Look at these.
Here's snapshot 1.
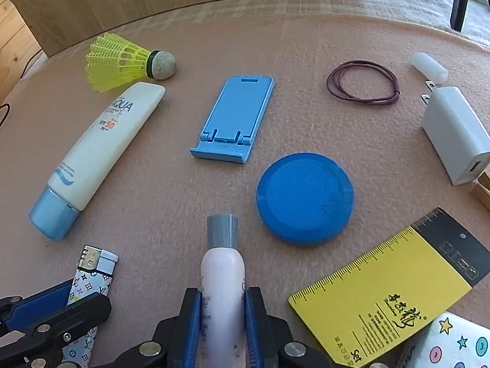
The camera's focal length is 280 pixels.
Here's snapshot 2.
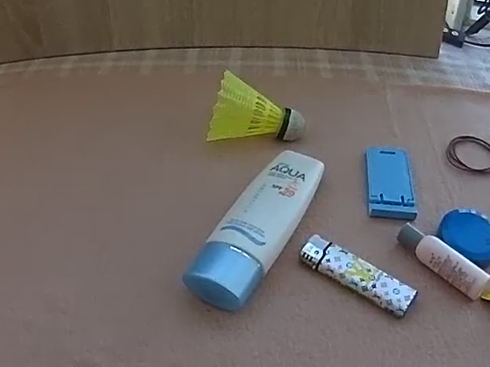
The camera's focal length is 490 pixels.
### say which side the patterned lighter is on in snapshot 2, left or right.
right

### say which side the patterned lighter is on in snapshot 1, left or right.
left

